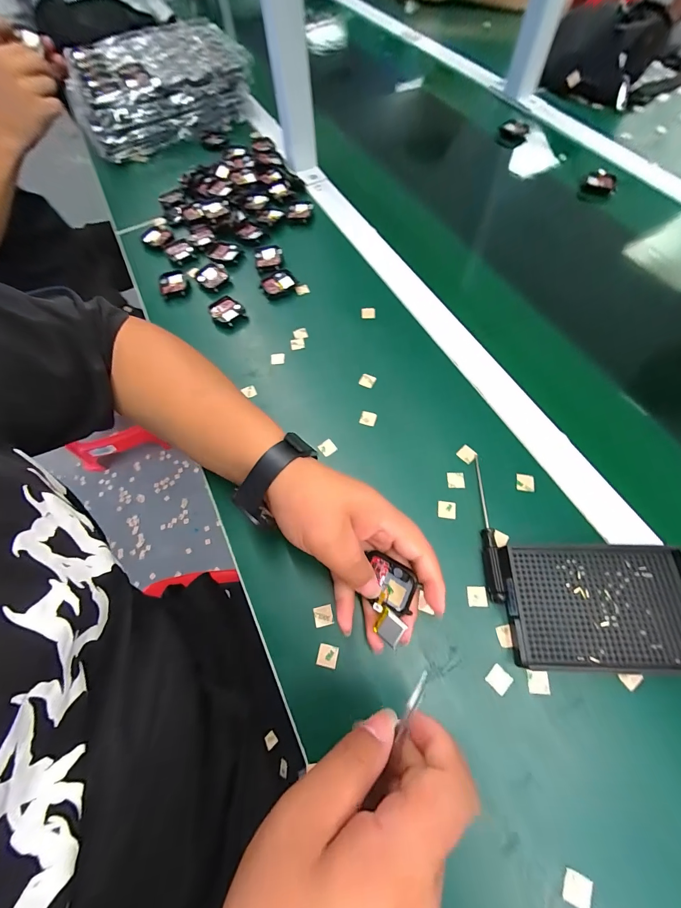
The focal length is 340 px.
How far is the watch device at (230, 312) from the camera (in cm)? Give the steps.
Edges: (213, 321), (240, 303)
Physical size across the view ≈ 4.2 cm
Size in pixels = sqrt((240 - 213)^2 + (321 - 303)^2) = 32 px
Depth = focal length * physical size / size in pixels = 340 * 4.2 / 32 = 44.6 cm
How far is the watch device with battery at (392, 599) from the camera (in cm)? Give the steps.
Edges: (385, 554), (394, 648)
Physical size across the view ≈ 6.9 cm
Size in pixels = sqrt((394 - 385)^2 + (648 - 554)^2) = 94 px
Depth = focal length * physical size / size in pixels = 340 * 6.9 / 94 = 25.0 cm
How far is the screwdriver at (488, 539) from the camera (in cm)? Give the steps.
Edges: (476, 457), (498, 604)
Physical size across the view ≈ 13.2 cm
Size in pixels = sqrt((498 - 476)^2 + (604 - 457)^2) = 149 px
Depth = focal length * physical size / size in pixels = 340 * 13.2 / 149 = 30.1 cm
